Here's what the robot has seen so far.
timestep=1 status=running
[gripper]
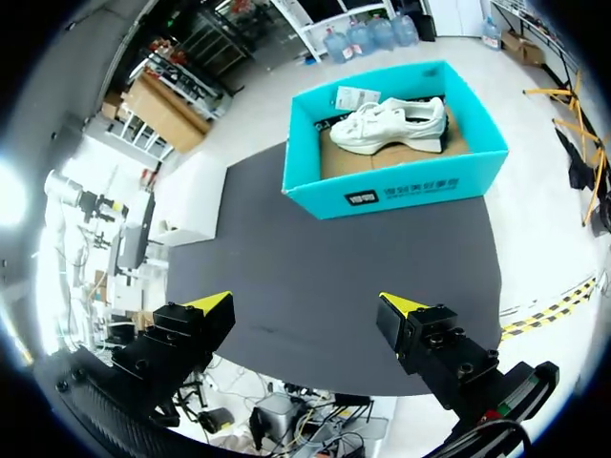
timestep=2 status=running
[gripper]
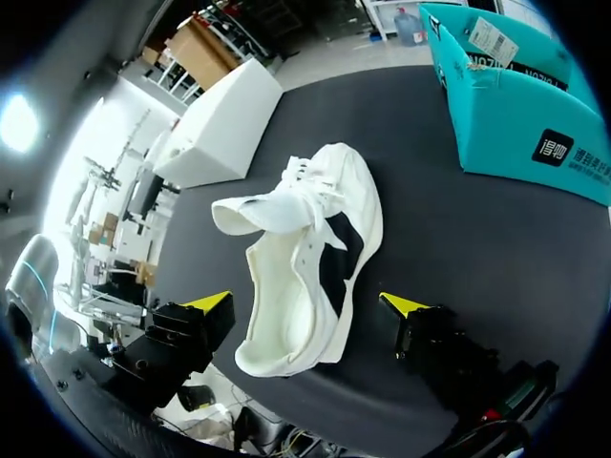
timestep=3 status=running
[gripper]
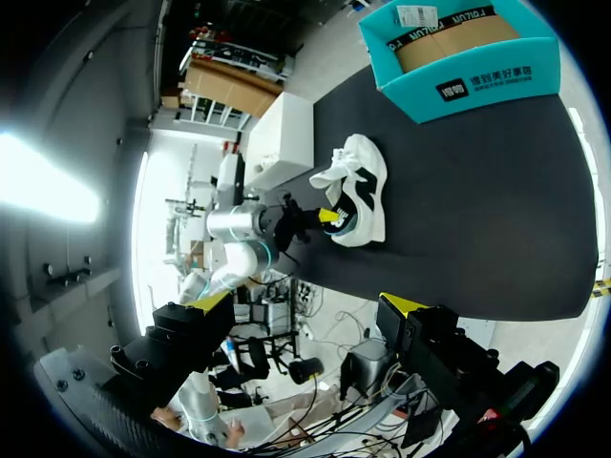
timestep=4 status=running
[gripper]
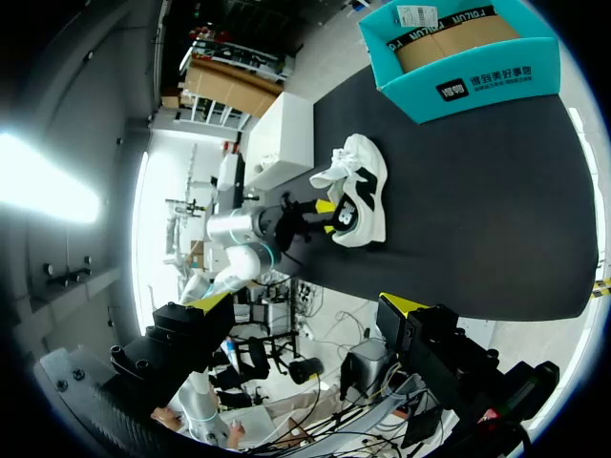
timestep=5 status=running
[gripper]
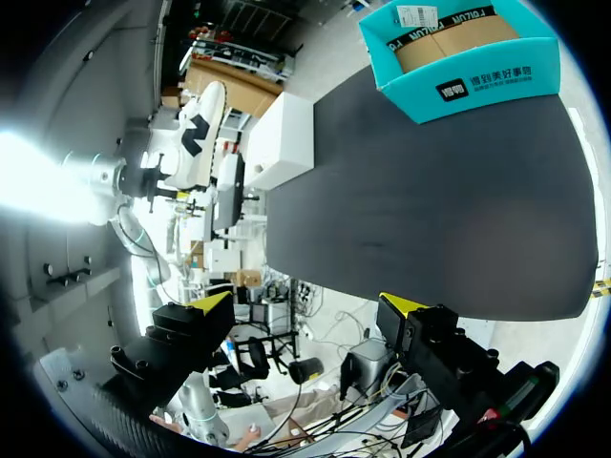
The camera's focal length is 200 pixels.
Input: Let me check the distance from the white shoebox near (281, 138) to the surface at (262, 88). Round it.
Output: 321 centimeters
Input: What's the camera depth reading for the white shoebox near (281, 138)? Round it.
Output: 63 centimeters
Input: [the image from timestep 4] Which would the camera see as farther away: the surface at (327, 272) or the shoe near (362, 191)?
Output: the surface at (327, 272)
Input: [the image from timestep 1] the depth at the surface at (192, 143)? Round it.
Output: 296 centimeters
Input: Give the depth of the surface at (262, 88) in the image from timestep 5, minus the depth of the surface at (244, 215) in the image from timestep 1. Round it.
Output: 230 centimeters
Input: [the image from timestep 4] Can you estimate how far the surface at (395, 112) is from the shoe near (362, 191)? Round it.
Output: 24 centimeters
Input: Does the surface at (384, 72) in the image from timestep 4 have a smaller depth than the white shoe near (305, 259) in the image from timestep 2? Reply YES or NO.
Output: NO
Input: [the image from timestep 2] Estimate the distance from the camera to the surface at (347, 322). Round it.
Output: 20 centimeters
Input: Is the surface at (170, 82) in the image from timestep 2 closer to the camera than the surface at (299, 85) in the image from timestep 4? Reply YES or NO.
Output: NO
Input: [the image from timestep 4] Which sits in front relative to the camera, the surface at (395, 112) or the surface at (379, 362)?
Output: the surface at (395, 112)
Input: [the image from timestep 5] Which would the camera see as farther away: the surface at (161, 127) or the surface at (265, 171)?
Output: the surface at (161, 127)
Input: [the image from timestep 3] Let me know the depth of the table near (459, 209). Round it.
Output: 31 centimeters
